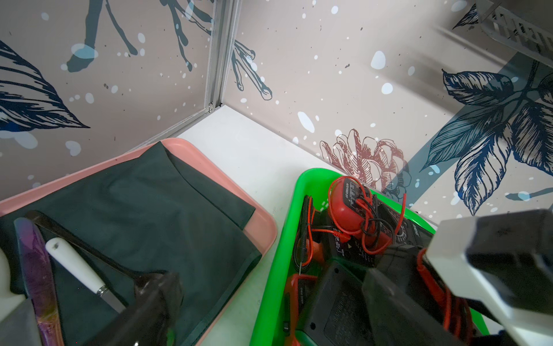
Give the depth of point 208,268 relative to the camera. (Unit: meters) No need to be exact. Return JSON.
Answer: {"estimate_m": 0.25}
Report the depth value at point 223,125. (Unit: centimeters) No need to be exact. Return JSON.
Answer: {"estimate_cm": 48}
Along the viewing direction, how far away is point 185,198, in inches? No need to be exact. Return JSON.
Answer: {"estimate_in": 12}
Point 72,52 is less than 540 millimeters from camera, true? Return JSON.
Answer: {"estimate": true}
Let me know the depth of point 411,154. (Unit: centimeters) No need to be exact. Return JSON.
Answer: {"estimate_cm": 49}
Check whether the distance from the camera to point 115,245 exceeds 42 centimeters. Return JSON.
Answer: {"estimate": false}
